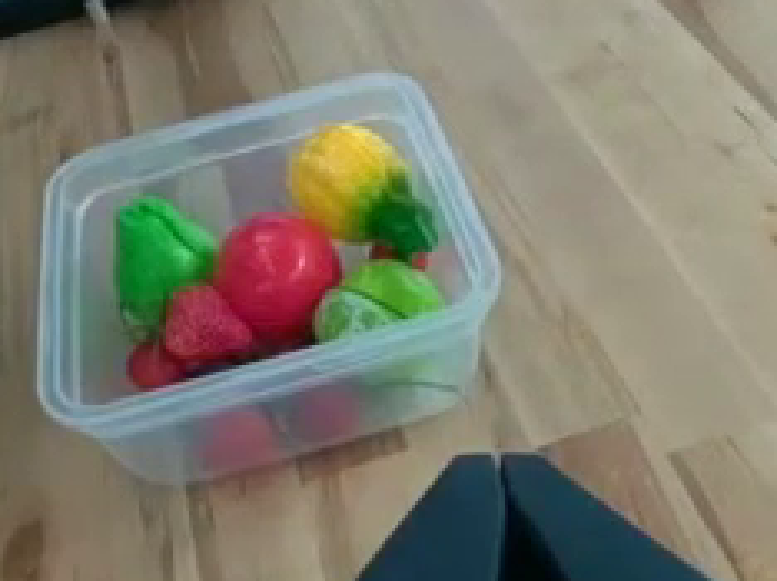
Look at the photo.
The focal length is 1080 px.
If a printer prints this photo starting from its bottom edge, which of the yellow lemon or the red tomato near <277, 270> gets printed first? -> The red tomato.
Using top-left origin pixel coordinates, which of the yellow lemon or the red tomato near <277, 270> has the minimum vertical coordinate? -> The yellow lemon.
